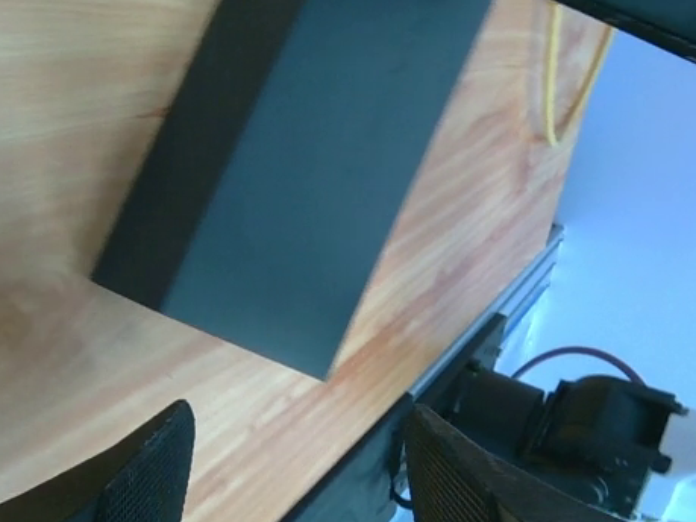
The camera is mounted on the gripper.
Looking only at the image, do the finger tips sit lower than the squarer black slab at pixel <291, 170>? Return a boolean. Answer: True
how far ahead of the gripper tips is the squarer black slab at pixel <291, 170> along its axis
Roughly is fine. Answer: ~5 cm
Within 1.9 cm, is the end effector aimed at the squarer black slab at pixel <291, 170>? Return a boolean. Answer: False
